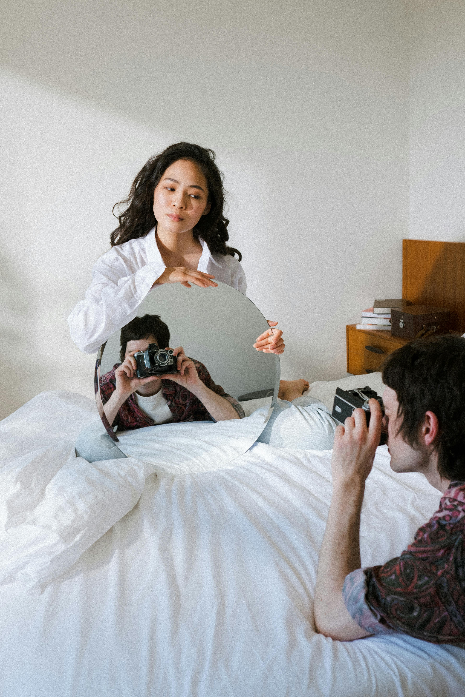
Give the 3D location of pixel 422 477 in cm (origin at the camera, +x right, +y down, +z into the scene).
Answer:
(49, 33, 144)

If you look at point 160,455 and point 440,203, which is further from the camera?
point 440,203

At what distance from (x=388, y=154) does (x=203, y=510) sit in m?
2.42

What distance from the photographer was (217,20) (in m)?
2.65

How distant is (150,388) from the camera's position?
58.1 inches

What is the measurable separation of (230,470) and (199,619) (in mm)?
596

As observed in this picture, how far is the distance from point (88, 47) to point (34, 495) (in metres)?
2.10

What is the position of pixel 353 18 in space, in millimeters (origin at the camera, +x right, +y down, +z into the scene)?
(616, -1686, 2842)

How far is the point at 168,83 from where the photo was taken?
2627 mm

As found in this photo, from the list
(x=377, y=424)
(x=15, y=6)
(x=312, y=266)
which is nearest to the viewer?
(x=377, y=424)

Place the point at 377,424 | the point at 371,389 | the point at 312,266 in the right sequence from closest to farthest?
the point at 377,424 < the point at 371,389 < the point at 312,266

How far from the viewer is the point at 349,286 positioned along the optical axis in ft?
10.2

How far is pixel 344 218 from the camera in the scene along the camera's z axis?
3.02 metres

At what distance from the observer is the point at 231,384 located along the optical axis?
1.54 metres

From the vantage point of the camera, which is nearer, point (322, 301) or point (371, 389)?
point (371, 389)

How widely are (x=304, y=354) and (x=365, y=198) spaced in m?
0.91

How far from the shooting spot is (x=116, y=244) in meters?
1.73

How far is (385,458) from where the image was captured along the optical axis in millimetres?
1565

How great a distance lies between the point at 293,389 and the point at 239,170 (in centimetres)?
136

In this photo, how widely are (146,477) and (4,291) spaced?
164 cm

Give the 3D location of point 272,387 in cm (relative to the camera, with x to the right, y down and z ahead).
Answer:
(11, 11, 159)

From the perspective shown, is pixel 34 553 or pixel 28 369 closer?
pixel 34 553

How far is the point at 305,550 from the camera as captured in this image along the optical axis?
44.3 inches
